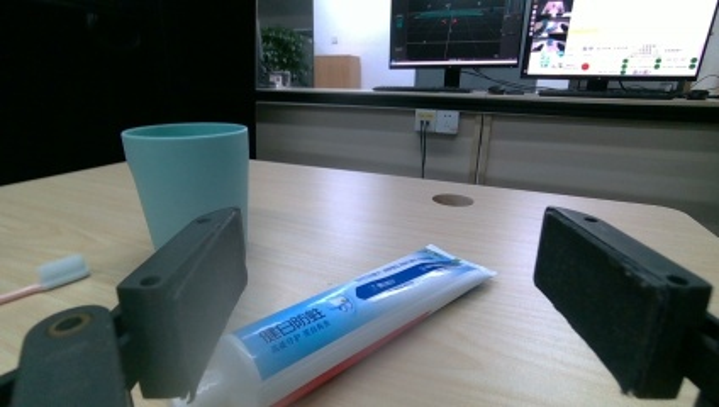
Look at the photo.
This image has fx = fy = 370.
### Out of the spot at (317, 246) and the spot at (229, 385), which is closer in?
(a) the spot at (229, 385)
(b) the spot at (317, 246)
(a)

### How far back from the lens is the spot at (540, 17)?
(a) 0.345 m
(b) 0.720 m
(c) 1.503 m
(c)

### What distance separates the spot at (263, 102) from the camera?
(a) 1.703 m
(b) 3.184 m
(a)

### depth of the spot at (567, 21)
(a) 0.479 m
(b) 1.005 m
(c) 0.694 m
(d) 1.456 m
(d)

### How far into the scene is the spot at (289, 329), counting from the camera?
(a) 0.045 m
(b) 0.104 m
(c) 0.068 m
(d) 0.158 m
(d)

